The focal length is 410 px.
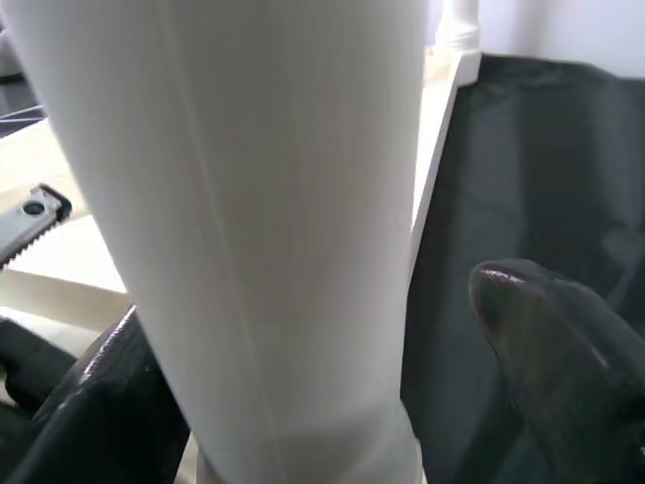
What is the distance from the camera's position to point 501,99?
47.3 centimetres

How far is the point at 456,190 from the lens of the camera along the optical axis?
0.338 metres

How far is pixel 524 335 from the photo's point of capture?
0.249 feet

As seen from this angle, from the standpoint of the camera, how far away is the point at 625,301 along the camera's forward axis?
0.237 metres

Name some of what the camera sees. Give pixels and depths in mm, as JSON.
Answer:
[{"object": "upright leg", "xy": [253, 202], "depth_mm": 54}]

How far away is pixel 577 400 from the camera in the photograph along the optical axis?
63mm

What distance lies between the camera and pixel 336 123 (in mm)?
53

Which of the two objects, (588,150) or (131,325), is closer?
(131,325)

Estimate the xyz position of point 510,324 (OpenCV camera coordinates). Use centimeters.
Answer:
(3.8, 1.7, 8.1)

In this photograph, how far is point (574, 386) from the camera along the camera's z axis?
6.3 cm

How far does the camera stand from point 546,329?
2.76 inches

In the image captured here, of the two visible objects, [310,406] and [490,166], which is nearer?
[310,406]

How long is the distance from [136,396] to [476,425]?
0.534 ft

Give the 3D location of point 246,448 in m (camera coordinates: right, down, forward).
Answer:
(-0.012, 0.033, 0.063)

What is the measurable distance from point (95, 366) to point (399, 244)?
0.050 metres

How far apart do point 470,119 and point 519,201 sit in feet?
0.494

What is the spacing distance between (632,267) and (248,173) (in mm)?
294
